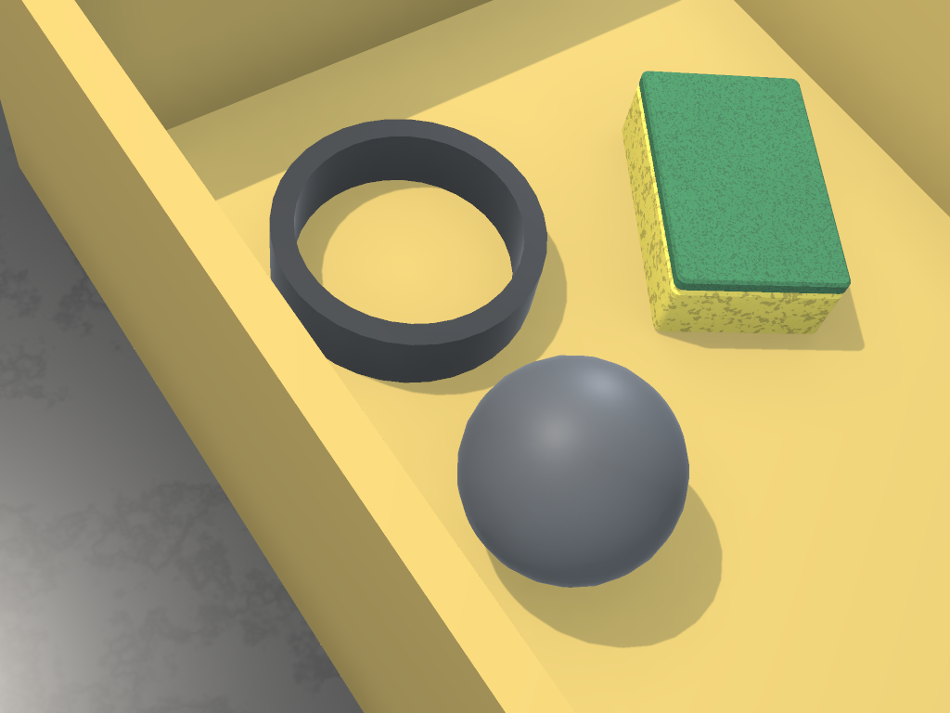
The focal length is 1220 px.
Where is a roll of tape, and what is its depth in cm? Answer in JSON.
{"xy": [429, 165], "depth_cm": 43.2}
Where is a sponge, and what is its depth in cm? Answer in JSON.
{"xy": [731, 205], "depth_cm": 41.3}
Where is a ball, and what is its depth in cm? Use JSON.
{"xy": [572, 471], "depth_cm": 32.0}
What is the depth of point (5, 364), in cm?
38.5
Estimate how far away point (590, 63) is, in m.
0.483
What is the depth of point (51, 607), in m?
0.348
